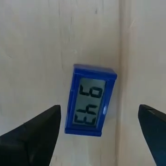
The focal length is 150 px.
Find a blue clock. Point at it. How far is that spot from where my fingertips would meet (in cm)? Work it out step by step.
Where the fingertips would meet: pixel (100, 110), depth ~ 11.0 cm
Blue clock: pixel (90, 100), depth ~ 12.1 cm
Forward = object depth - fingertip depth = 12.1 - 11.0 = 1.1 cm
Right of the fingertips ~ -0.7 cm
Down from the fingertips ~ -0.6 cm
Distance = sqrt(forward**2 + right**2 + down**2) = sqrt(1.1**2 + (-0.7)**2 + (-0.6)**2) = 1.4 cm
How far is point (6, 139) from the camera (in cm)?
5.9
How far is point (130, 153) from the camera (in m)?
0.174
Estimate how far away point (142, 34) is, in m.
0.124
